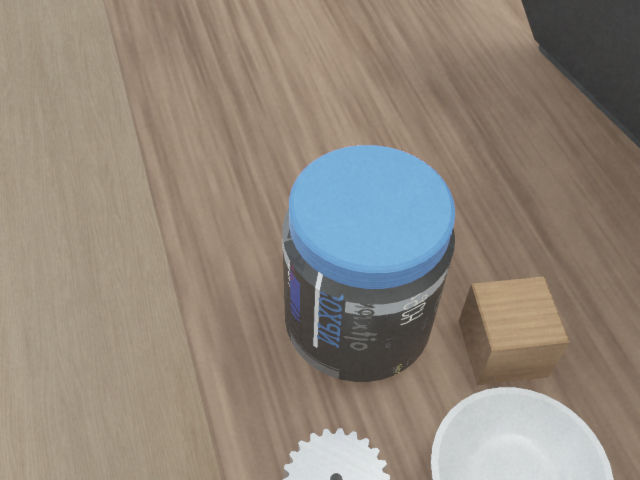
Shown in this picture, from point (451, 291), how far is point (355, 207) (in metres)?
0.11

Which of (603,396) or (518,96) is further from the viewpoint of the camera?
(518,96)

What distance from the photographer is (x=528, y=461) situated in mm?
330

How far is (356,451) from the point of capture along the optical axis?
0.32 meters

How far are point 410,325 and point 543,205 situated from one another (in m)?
0.15

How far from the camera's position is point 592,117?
47.3 cm

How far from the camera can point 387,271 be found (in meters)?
0.28

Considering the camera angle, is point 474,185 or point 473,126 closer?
point 474,185

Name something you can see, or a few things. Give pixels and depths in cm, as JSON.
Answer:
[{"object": "block", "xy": [512, 330], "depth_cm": 33.4}]

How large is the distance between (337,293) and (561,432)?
0.414 feet

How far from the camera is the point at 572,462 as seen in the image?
326 mm

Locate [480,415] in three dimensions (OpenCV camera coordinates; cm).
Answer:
(7.3, 8.0, 33.5)

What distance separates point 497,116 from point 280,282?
0.19 meters

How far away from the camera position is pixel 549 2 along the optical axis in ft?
1.39

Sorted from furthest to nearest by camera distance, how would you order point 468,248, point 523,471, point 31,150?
point 31,150 → point 468,248 → point 523,471

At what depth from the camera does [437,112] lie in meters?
0.47

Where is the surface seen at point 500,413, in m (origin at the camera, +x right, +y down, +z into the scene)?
(0.083, 0.080, 0.337)

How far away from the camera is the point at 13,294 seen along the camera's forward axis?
110.5 cm
